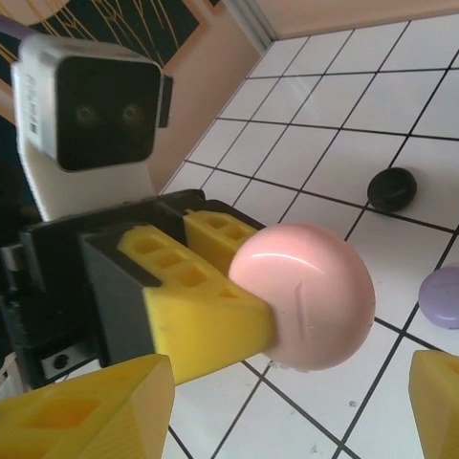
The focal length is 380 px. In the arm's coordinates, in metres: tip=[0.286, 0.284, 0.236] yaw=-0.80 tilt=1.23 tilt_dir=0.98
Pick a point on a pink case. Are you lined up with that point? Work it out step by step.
Pink case: pixel (302, 296)
Going straight down, the gripper lands: below the picture
Error right in the picture ≈ 0.001 m
Error up in the picture ≈ 0.024 m
Picture right, in the arm's axes = (cos(yaw), sin(yaw)) = (cos(-0.80), sin(-0.80)) = (0.697, -0.717)
Picture up, in the arm's axes = (-sin(yaw), cos(yaw)) = (0.717, 0.697)
Move = error right * picture right + error up * picture up = 0.001 * (0.697, -0.717) + 0.024 * (0.717, 0.697) = (0.018, 0.016) m
New position = tip + move = (0.286, 0.284) + (0.018, 0.016) = (0.304, 0.300) m
Distance to move = sqrt(0.018^2 + 0.016^2) = 0.024 m
Lined up (within 0.02 m)? 0.024 >= 0.02, so no
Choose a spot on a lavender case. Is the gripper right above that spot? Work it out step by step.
Lavender case: pixel (453, 296)
Going straight down, the gripper lands: below the picture
Error right in the picture ≈ 0.025 m
Error up in the picture ≈ 0.112 m
Picture right, in the arm's axes = (cos(yaw), sin(yaw)) = (cos(-0.80), sin(-0.80)) = (0.697, -0.717)
Picture up, in the arm's axes = (-sin(yaw), cos(yaw)) = (0.717, 0.697)
Move = error right * picture right + error up * picture up = 0.025 * (0.697, -0.717) + 0.112 * (0.717, 0.697) = (0.098, 0.060) m
New position = tip + move = (0.286, 0.284) + (0.098, 0.060) = (0.384, 0.344) m
Distance to move = sqrt(0.098^2 + 0.060^2) = 0.115 m
Lined up (within 0.02 m)? 0.115 >= 0.02, so no
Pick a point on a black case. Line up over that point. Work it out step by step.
Black case: pixel (393, 189)
Going straight down, the gripper lands: below the picture
Error right in the picture ≈ 0.006 m
Error up in the picture ≈ 0.236 m
Picture right, in the arm's axes = (cos(yaw), sin(yaw)) = (cos(-0.80), sin(-0.80)) = (0.697, -0.717)
Picture up, in the arm's axes = (-sin(yaw), cos(yaw)) = (0.717, 0.697)
Move = error right * picture right + error up * picture up = 0.006 * (0.697, -0.717) + 0.236 * (0.717, 0.697) = (0.173, 0.160) m
New position = tip + move = (0.286, 0.284) + (0.173, 0.160) = (0.459, 0.444) m
Distance to move = sqrt(0.173^2 + 0.160^2) = 0.236 m
Lined up already (within 0.02 m)? 0.236 >= 0.02, so no
